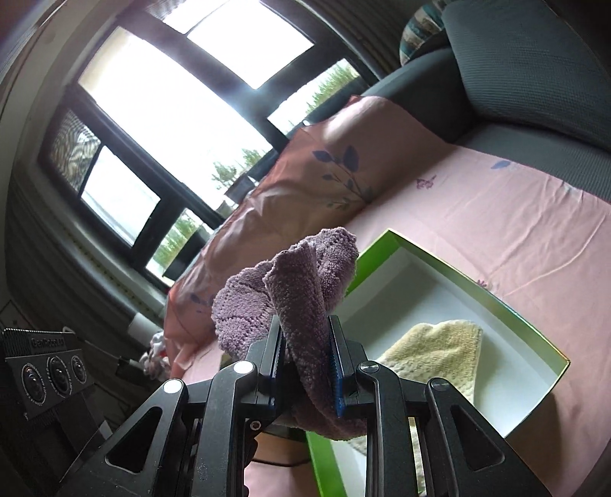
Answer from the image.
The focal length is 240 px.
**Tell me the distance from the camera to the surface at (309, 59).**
90.3 cm

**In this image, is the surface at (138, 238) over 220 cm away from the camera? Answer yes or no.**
no

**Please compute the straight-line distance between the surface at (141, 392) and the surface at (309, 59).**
296.2 cm

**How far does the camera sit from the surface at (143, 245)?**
128.0 cm

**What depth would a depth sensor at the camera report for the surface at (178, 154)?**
110.8 cm

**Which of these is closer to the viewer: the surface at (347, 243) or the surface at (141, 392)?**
the surface at (347, 243)

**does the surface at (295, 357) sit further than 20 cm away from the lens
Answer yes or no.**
no

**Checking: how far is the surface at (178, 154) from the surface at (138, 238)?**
60.1 cm

